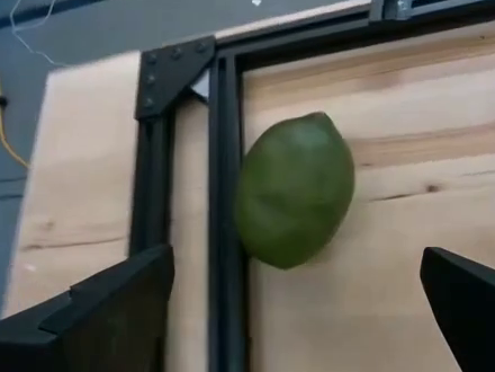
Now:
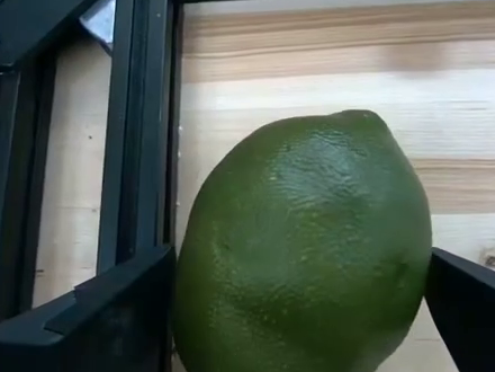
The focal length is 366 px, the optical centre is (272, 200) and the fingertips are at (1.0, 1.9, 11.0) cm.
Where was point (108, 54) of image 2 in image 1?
[206, 103]
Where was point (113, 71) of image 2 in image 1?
[209, 112]
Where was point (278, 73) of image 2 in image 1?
[300, 101]
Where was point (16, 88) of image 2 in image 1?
[161, 126]
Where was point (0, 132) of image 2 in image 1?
[154, 148]
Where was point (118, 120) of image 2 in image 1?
[214, 138]
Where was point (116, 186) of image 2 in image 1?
[215, 172]
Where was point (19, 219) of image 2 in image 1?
[163, 193]
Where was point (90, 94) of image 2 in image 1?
[196, 126]
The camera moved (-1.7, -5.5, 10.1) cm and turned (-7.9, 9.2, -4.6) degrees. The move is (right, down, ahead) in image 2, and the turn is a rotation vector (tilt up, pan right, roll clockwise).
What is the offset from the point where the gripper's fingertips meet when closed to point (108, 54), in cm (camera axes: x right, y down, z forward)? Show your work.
Same point in image 1: (206, 103)
Lens distortion: small
Corrected for the turn = (206, 103) rotated by (7.9, -9.2, 4.6) degrees = (149, 33)
Parallax in x = 149 - 108 = 41 px
Pixels from centre = 149 - 272 = -123 px
Depth = (focal length * move right - pixels from centre * move ahead) / parallax = (366 * (-1.7) - (-123) * 10.1) / 41 = (-622.2 - (-1242.3)) / 41 = 620.1 / 41 = 15.1 cm
Right of the camera = (x - centre x) * depth / focal length = (108 - 272) * 15.1 / 366 = -6.8 cm
Down from the camera = (y - centre y) * depth / focal length = (54 - 200) * 15.1 / 366 = -6.0 cm
From the fingertips = (right, down, depth) - fingertips = (-6.8, -6.0, 15.1) - (1.0, 1.9, 11.0) = (-7.8, -7.9, 4.1) cm
Between the fingers? no
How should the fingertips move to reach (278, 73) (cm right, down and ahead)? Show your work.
Same point in image 1: (300, 101)
Lens distortion: small
Corrected for the turn = (300, 101) rotated by (7.9, -9.2, 4.6) degrees = (251, 45)
Parallax in y = 45 - 73 = -28 px
Pixels from centre = 45 - 200 = -155 px
Depth = (focal length * move down - pixels from centre * move ahead) / parallax = (366 * (-5.5) - (-155) * 10.1) / (-28) = (-2013 - (-1565.5)) / (-28) = -447.5 / (-28) = 16.0 cm
Right of the camera = (x - centre x) * depth / focal length = (278 - 272) * 16.0 / 366 = 0.3 cm
Down from the camera = (y - centre y) * depth / focal length = (73 - 200) * 16.0 / 366 = -5.6 cm
From the fingertips = (right, down, depth) - fingertips = (0.3, -5.6, 16.0) - (1.0, 1.9, 11.0) = (-0.7, -7.5, 5.0) cm
Between the fingers? no
